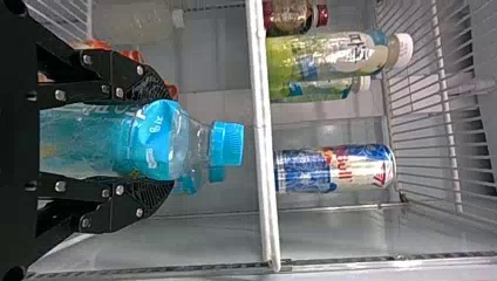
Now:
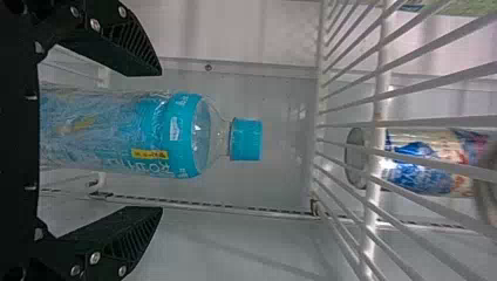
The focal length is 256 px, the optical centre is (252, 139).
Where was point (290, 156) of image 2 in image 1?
[252, 178]
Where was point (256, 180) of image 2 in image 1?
[234, 196]
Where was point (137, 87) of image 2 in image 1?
hidden
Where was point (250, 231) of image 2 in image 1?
[229, 221]
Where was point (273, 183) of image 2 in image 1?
[244, 195]
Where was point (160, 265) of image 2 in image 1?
[183, 235]
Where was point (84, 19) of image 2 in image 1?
on the gripper
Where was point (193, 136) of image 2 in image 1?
[191, 174]
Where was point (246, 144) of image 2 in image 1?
[215, 174]
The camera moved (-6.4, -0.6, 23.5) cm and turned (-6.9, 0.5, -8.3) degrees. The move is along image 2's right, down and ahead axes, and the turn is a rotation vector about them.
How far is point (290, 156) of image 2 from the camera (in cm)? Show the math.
In image 1: (252, 178)
Lens distortion: small
Corrected for the turn = (252, 178) rotated by (6.9, -0.5, 8.3) degrees = (246, 146)
Parallax in x = 246 - 290 = -44 px
Pixels from centre = 246 - 252 = -6 px
Depth = (focal length · move right - pixels from centre · move ahead) / parallax = (256 · (-6.4) - (-6) · 23.5) / (-44) = (-1638.4 - (-141)) / (-44) = -1497.4 / (-44) = 34.0 cm
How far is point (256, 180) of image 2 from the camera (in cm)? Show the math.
In image 1: (234, 196)
Lens distortion: small
Corrected for the turn = (234, 196) rotated by (6.9, -0.5, 8.3) degrees = (226, 161)
Parallax in x = 226 - 256 = -30 px
Pixels from centre = 226 - 252 = -26 px
Depth = (focal length · move right - pixels from centre · move ahead) / parallax = (256 · (-6.4) - (-26) · 23.5) / (-30) = (-1638.4 - (-611)) / (-30) = -1027.4 / (-30) = 34.2 cm
